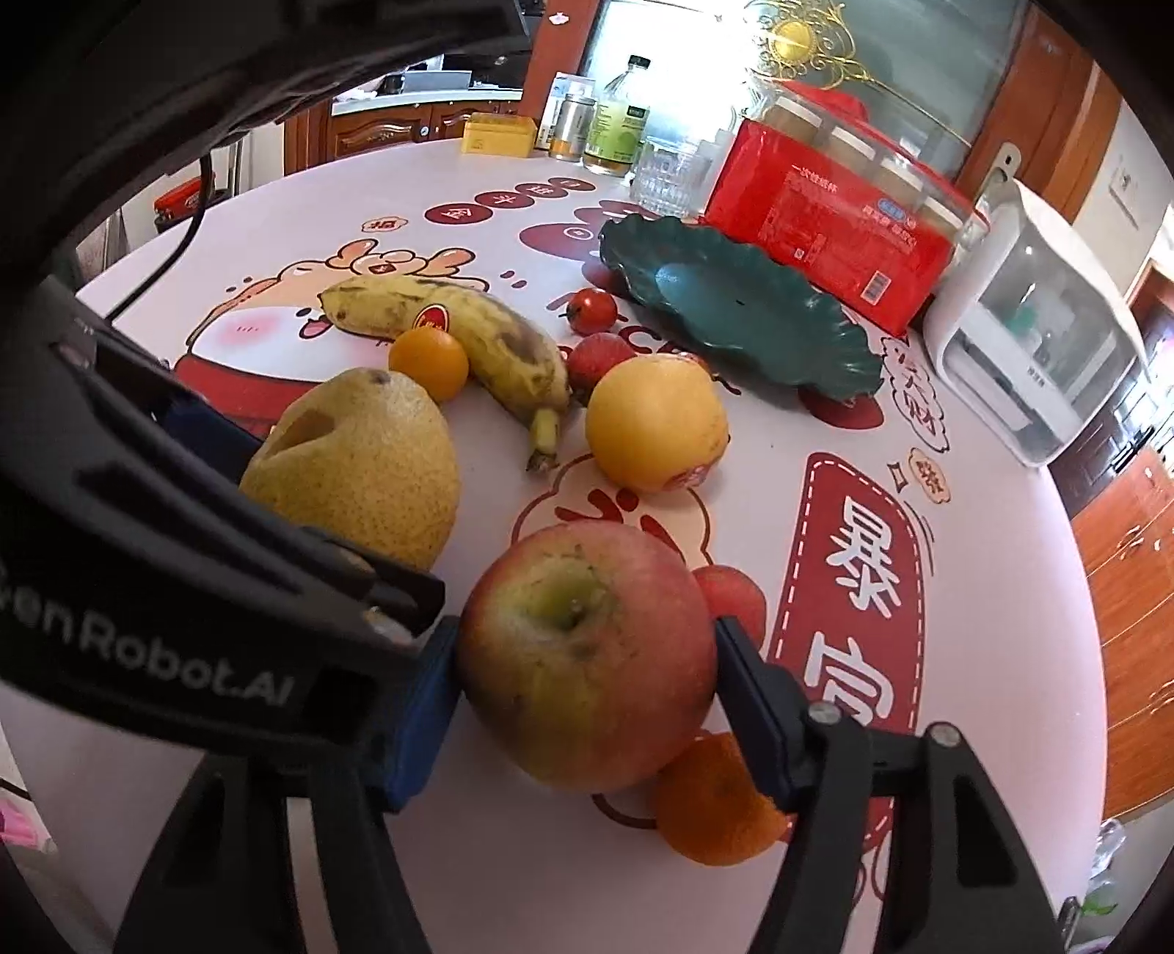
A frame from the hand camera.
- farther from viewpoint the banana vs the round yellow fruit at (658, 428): banana
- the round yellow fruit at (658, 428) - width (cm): 5.1
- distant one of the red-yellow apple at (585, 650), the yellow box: yellow box
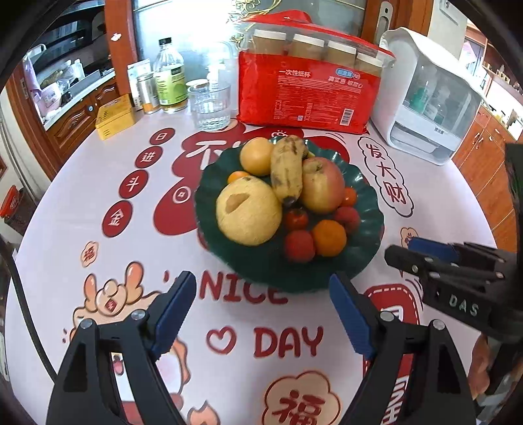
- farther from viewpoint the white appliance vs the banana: white appliance
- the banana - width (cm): 3.2
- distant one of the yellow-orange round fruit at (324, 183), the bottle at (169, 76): bottle
